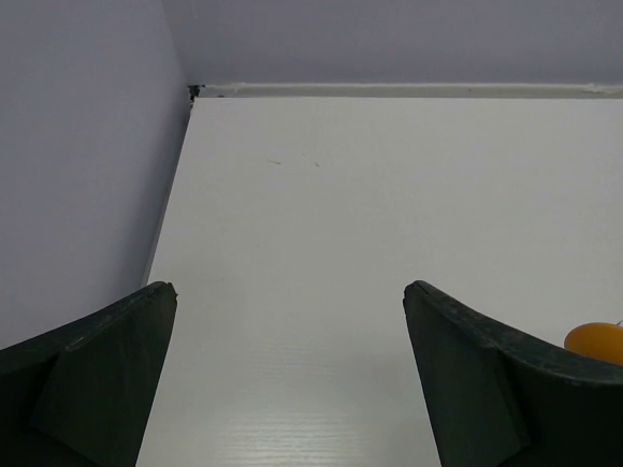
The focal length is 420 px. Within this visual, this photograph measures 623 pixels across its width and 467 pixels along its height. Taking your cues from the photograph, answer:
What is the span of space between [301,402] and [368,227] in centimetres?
21.0

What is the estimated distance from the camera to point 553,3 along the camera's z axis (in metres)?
0.565

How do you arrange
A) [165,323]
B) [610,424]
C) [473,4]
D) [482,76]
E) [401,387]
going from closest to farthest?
[610,424], [165,323], [401,387], [473,4], [482,76]

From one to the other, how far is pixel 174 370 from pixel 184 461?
8.0 centimetres

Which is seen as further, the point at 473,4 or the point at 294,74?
the point at 294,74

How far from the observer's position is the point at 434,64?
25.42 inches

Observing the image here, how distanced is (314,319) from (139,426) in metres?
0.313

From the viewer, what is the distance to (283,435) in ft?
1.185

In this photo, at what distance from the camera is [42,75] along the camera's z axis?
32.9cm

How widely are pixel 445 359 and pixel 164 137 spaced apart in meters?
0.554

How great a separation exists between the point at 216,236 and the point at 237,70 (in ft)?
1.019

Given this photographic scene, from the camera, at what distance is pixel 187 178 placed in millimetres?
535

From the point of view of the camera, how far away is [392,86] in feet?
2.175

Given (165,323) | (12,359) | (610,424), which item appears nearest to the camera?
(610,424)

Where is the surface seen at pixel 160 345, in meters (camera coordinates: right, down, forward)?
(-0.049, 0.036, 0.134)

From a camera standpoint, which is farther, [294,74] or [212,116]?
[294,74]

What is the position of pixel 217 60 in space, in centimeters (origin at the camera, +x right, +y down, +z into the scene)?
(-14.4, -26.4, 64.2)

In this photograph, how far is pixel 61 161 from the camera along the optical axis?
355 millimetres

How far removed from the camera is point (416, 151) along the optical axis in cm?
56.0

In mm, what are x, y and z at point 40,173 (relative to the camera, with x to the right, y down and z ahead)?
(-215, -48, 328)

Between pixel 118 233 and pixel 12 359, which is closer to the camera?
pixel 12 359

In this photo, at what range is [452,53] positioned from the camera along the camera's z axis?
0.629 m

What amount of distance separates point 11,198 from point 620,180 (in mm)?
646
